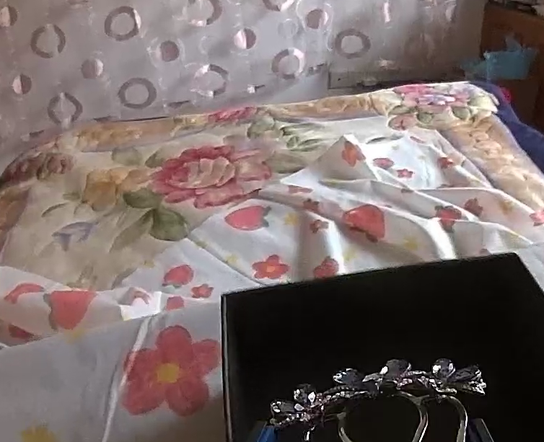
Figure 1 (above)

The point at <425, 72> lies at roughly 1910 millimetres from the camera.
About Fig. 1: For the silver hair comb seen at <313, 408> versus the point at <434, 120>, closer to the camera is the silver hair comb seen at <313, 408>.
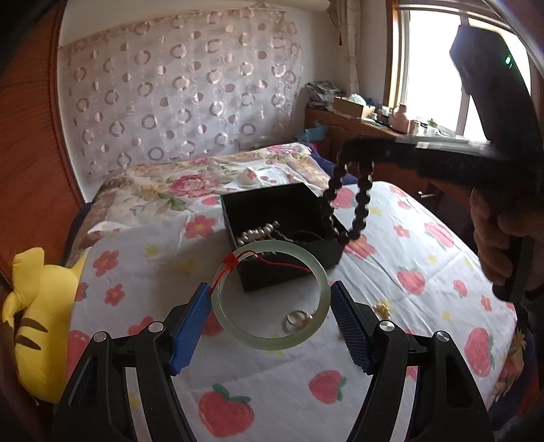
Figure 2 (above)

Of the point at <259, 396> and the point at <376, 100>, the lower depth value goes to the point at <259, 396>.
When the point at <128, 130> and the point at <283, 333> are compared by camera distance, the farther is the point at <128, 130>.
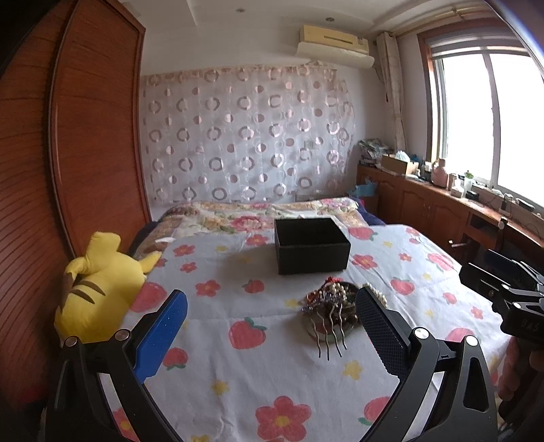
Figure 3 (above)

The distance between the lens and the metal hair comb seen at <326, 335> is 239 millimetres.
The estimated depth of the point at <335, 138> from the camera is 2053 millimetres.
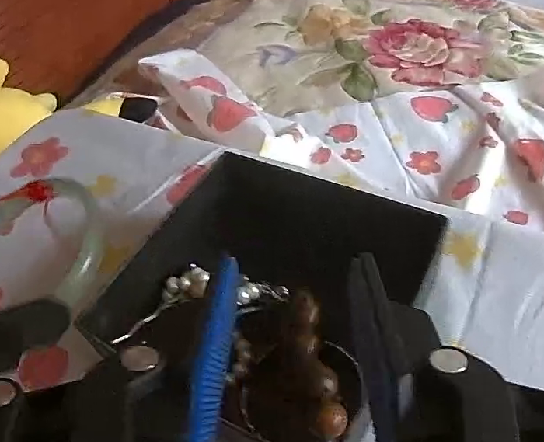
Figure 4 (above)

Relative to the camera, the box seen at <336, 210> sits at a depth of 239 millimetres.
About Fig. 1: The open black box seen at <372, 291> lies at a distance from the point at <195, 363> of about 101 millimetres.
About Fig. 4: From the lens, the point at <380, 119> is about 774 millimetres away.
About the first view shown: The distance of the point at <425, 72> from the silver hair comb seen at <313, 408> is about 2057 millimetres.
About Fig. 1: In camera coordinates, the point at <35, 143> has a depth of 1819 millimetres.
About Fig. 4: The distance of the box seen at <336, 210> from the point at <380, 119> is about 578 millimetres.
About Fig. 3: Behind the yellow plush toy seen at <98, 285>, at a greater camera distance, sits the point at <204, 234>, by 662 millimetres.
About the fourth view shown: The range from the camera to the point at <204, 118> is 698 millimetres.
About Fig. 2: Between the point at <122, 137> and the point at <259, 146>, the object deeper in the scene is the point at <259, 146>.
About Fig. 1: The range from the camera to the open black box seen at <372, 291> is 172 millimetres.
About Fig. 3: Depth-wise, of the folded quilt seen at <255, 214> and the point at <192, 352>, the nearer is the point at <192, 352>.
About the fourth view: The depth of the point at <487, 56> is 879 millimetres.
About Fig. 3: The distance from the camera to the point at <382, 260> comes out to 395 millimetres.
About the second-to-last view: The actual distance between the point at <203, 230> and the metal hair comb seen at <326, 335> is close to 1018 millimetres.
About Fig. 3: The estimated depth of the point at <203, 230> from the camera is 1139 millimetres.
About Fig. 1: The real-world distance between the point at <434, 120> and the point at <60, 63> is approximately 1507 millimetres.
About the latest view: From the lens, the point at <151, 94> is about 775 millimetres away.
